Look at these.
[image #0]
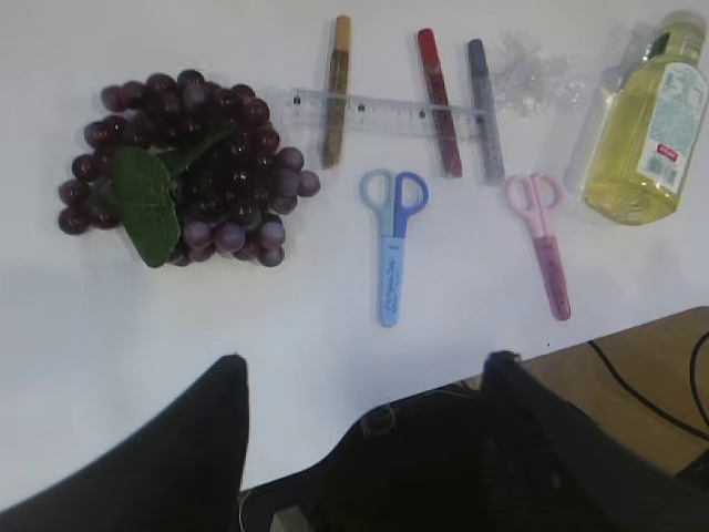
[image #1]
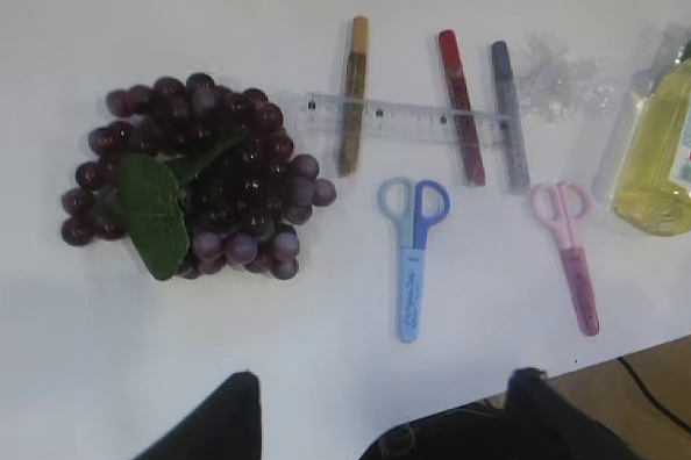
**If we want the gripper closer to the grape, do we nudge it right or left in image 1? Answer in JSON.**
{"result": "left"}

